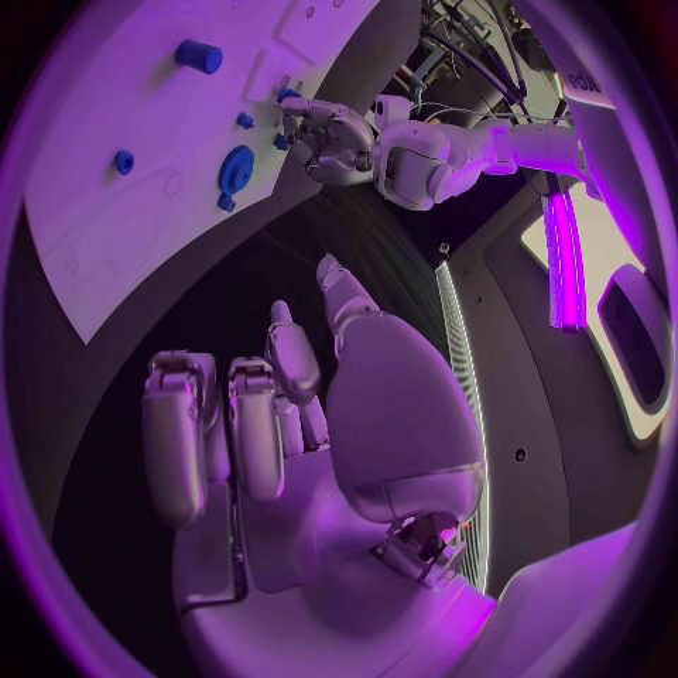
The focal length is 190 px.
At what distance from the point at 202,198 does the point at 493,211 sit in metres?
3.177

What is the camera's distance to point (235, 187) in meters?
0.218

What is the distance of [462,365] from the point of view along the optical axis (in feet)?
5.074

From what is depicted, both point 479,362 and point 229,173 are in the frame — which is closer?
point 229,173

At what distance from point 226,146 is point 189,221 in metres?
0.094

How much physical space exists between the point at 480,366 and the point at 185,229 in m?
1.932

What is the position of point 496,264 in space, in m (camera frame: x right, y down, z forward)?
(1.828, -0.667, 1.621)

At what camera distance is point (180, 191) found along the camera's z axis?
0.148 metres

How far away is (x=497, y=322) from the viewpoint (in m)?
1.387

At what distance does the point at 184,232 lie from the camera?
199 millimetres

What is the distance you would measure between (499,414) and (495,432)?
0.389 feet

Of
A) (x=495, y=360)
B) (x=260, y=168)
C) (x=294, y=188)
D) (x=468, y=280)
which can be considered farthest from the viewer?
(x=468, y=280)

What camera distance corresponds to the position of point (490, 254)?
1734mm

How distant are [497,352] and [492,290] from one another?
626mm

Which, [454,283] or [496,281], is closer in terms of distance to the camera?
[496,281]

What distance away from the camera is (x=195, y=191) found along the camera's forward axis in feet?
0.567

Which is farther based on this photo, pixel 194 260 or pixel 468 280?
pixel 468 280

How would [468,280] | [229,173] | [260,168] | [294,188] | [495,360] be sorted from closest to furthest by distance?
[229,173]
[260,168]
[294,188]
[495,360]
[468,280]

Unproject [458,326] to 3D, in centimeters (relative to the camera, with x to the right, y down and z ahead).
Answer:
(132.4, -10.1, 177.7)

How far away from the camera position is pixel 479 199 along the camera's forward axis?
188.0 centimetres

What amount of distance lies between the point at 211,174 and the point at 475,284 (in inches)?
94.96

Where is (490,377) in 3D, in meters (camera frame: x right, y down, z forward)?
(1.306, 0.261, 1.258)

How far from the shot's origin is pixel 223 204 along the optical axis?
0.230m
